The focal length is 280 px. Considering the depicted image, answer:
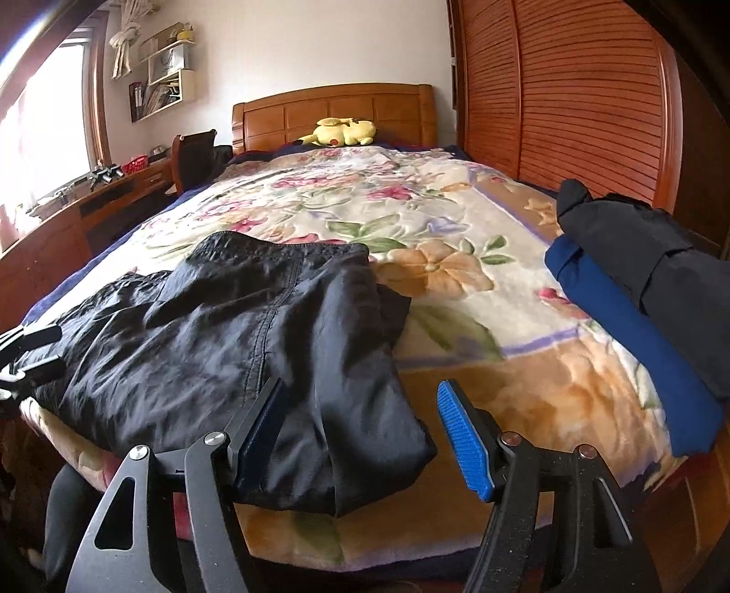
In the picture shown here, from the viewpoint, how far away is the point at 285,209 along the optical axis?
0.792 metres

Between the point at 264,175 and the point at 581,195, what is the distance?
138.9cm

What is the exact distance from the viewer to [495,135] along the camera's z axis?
102.4 cm

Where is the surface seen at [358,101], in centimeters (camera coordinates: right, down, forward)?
(1.3, -146.0, 157.0)

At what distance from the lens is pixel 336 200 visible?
796 mm

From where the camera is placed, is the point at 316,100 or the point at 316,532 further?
the point at 316,100

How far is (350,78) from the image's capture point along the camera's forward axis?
4.903ft

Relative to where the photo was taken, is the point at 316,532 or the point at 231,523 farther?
the point at 316,532

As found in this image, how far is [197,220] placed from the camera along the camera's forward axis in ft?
2.785

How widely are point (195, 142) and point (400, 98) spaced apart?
1.335 m

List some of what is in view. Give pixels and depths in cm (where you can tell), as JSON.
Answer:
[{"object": "yellow plush toy", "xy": [342, 132], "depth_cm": 156.2}, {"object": "wooden wardrobe", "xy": [584, 101]}, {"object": "desk", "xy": [91, 205]}]

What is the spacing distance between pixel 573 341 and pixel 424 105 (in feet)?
6.424

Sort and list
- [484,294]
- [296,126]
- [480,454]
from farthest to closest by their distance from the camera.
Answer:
[296,126] > [484,294] > [480,454]

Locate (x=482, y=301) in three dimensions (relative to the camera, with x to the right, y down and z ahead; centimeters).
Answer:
(16.6, -2.2, 35.9)

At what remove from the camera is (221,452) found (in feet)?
0.241

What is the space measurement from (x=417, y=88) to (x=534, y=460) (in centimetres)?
217.6

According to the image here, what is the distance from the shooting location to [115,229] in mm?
1250

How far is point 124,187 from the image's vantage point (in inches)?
48.68
